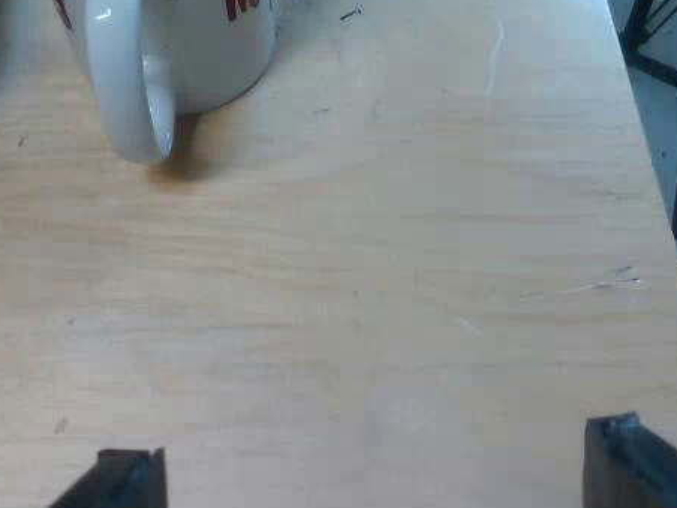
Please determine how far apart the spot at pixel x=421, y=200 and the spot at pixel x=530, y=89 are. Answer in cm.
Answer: 7 cm
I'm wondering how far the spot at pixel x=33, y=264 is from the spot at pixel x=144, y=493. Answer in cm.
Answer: 24 cm
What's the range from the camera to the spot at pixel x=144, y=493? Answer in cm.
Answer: 11 cm
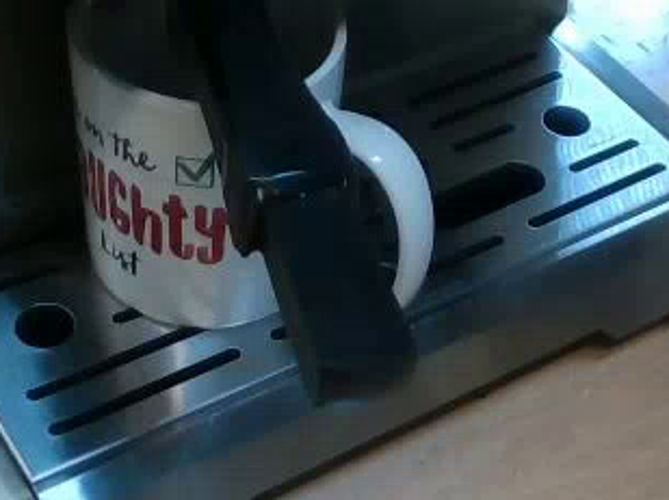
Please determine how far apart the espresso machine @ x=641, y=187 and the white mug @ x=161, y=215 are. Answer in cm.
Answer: 20 cm
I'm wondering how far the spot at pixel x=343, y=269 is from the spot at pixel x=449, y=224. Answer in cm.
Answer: 22 cm
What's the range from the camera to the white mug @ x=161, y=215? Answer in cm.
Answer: 39 cm
